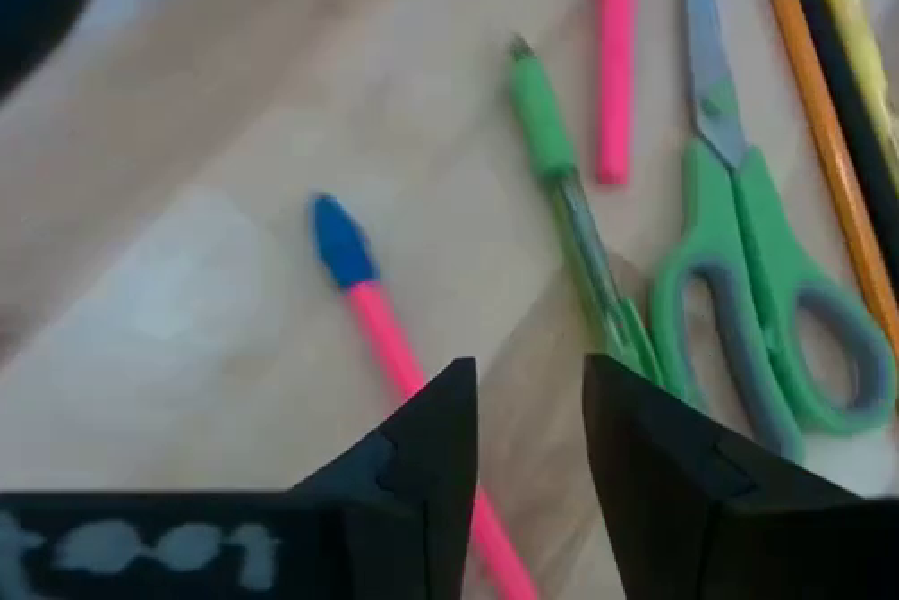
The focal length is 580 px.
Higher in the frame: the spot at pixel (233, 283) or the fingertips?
The spot at pixel (233, 283).
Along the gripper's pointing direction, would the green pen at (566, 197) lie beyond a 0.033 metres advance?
Yes.
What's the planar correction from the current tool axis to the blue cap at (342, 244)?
Left 0.044 metres and up 0.016 metres.
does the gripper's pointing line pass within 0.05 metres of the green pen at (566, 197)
Yes.
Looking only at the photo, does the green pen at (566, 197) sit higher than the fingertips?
Yes.
